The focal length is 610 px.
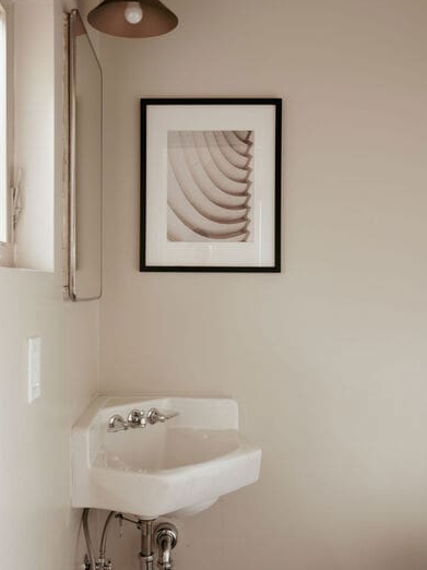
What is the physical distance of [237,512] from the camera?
2.04 metres

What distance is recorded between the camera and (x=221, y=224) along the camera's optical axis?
6.75 feet

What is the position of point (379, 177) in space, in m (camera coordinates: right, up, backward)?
(0.56, 0.36, -2.09)

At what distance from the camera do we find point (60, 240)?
1.43 meters

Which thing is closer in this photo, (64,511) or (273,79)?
(64,511)

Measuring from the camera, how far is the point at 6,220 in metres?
1.28

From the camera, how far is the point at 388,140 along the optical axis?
2092 mm

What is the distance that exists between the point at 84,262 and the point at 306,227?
2.62ft

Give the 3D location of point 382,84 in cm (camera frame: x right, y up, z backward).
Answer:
(57, 67, -210)

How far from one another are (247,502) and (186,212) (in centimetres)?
101

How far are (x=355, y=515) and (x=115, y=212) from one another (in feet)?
4.35

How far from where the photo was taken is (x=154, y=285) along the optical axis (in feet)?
6.77

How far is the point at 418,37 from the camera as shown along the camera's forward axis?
2.11 meters

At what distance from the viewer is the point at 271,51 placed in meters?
2.09

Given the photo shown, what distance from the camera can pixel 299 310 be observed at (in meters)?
2.07

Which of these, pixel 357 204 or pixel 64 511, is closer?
pixel 64 511

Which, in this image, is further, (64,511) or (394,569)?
(394,569)

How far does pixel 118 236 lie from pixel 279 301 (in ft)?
1.94

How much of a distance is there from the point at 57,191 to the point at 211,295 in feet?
2.60

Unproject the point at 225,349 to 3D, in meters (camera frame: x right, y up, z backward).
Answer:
(0.04, -0.22, -2.07)

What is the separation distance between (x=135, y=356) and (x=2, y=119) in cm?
100
